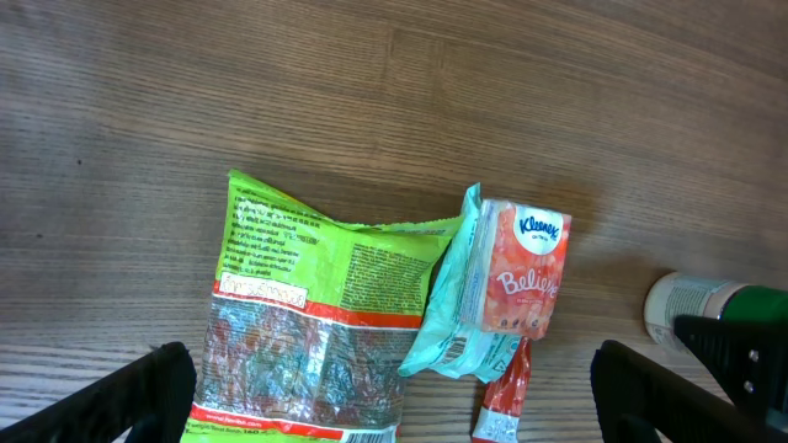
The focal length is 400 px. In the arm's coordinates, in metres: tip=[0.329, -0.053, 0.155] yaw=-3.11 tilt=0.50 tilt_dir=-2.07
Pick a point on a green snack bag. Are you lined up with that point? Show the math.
Green snack bag: pixel (318, 299)
Going straight down, the gripper lands at: (328, 272)
Offset right in the image ≈ -0.006 m
Offset up in the image ≈ -0.016 m
Image right, in the arm's axes = (cos(yaw), sin(yaw)) = (cos(-3.11), sin(-3.11)) = (-1.000, -0.032)
Image up, in the arm's axes = (-sin(yaw), cos(yaw)) = (0.032, -1.000)
Move = offset right × image right + offset up × image up = -0.006 × (-1.000, -0.032) + (-0.016) × (0.032, -1.000) = (0.005, 0.016) m
Target = tip + move = (0.329, -0.053) + (0.005, 0.016) = (0.334, -0.037) m
Length of the move = √(0.005² + 0.016²) = 0.017 m
Lined up (within 0.02 m)? 0.017 < 0.02, so yes
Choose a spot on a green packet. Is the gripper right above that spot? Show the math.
Green packet: pixel (456, 350)
Going straight down, the gripper lands at: (328, 272)
Offset right in the image ≈ 0.077 m
Offset up in the image ≈ -0.049 m
Image right, in the arm's axes = (cos(yaw), sin(yaw)) = (cos(-3.11), sin(-3.11)) = (-1.000, -0.032)
Image up, in the arm's axes = (-sin(yaw), cos(yaw)) = (0.032, -1.000)
Move = offset right × image right + offset up × image up = 0.077 × (-1.000, -0.032) + (-0.049) × (0.032, -1.000) = (-0.079, 0.047) m
Target = tip + move = (0.329, -0.053) + (-0.079, 0.047) = (0.250, -0.006) m
Length of the move = √((-0.079)² + 0.047²) = 0.092 m
Lined up (within 0.02 m)? 0.092 ≥ 0.02, so no
